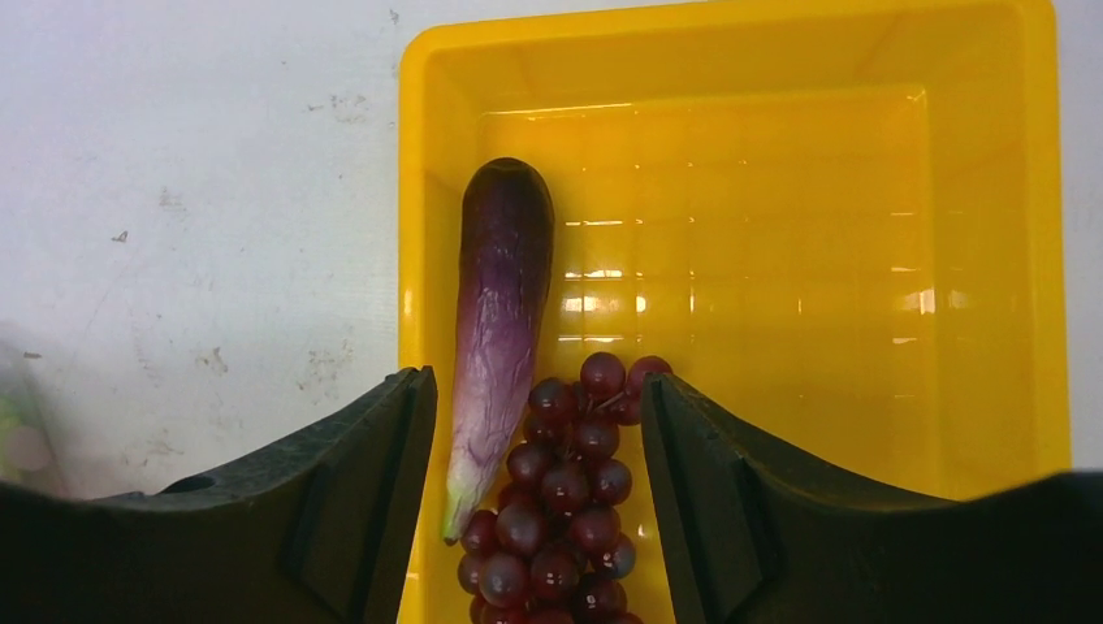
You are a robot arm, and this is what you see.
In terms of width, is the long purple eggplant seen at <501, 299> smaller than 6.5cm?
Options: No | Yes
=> Yes
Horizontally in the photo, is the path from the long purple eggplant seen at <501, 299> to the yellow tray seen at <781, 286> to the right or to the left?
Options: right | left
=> right
